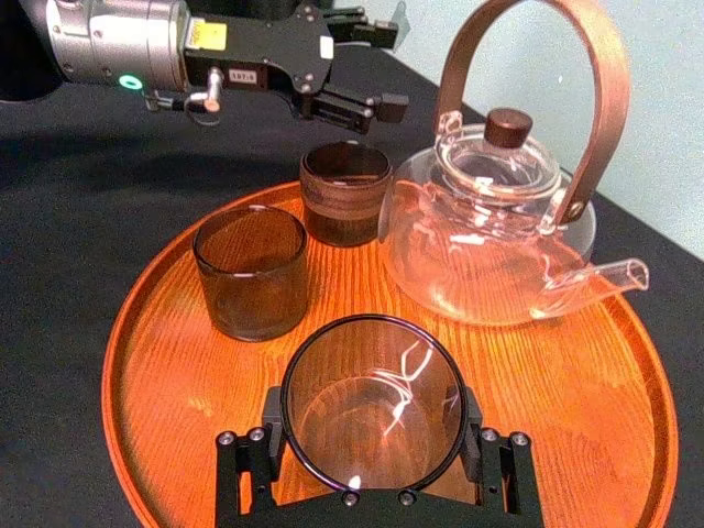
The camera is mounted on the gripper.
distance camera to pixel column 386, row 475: 18cm.
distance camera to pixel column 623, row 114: 20cm.
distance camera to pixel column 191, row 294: 30cm.
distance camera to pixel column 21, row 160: 43cm.
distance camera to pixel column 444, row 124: 30cm.
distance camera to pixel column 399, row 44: 73cm.
